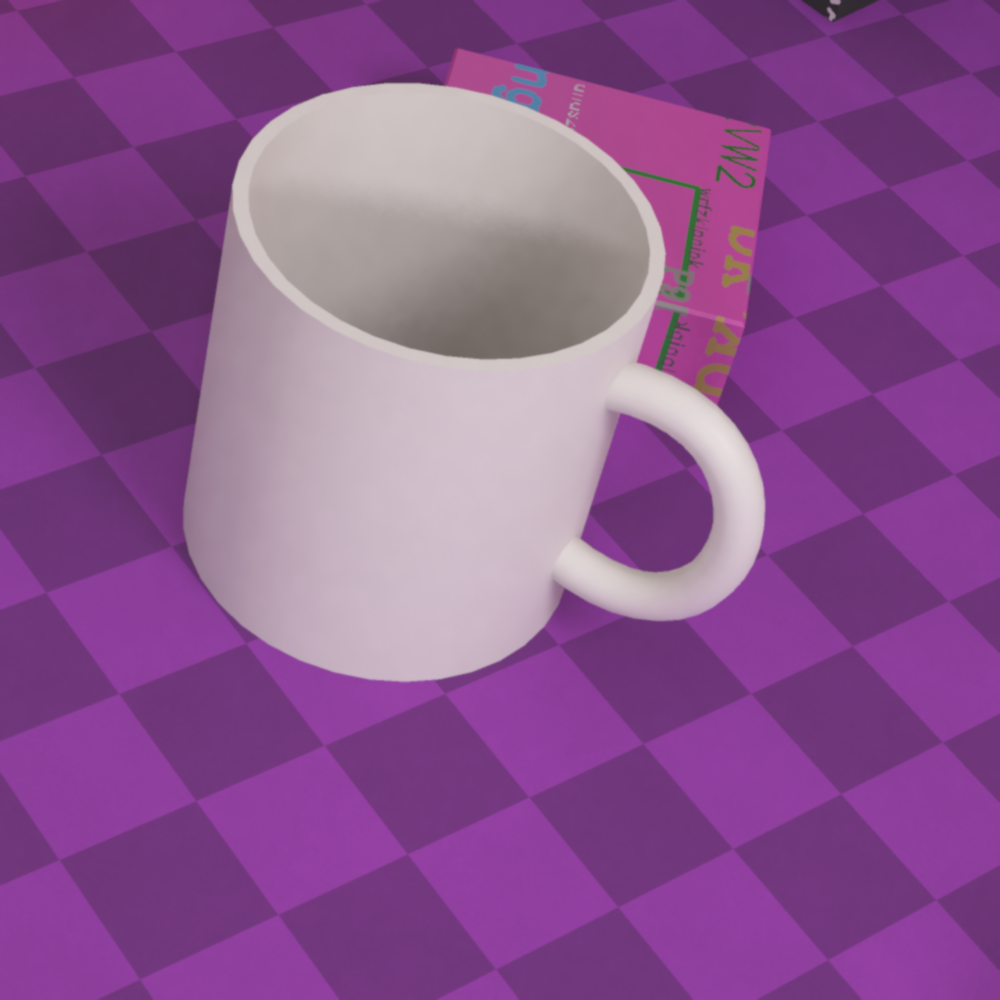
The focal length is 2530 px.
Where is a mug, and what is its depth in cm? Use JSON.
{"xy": [421, 455], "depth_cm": 46.9}
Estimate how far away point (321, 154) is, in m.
0.509
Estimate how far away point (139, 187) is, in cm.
60.7
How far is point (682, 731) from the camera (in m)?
0.521
